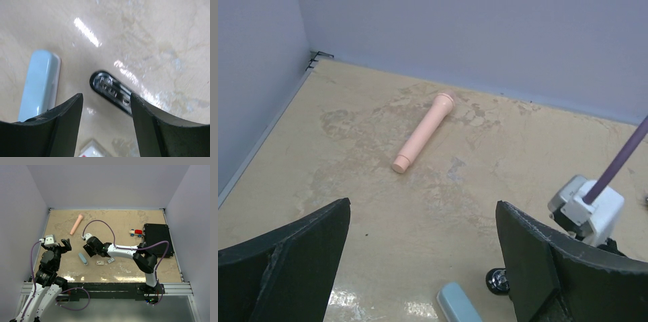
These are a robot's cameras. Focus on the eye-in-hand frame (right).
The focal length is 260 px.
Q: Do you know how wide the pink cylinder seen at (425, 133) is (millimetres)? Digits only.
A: 33
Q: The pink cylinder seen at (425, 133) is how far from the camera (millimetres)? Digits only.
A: 506
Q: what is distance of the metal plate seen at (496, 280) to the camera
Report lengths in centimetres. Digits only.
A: 38
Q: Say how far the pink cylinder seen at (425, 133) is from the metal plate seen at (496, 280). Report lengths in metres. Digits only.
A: 0.28
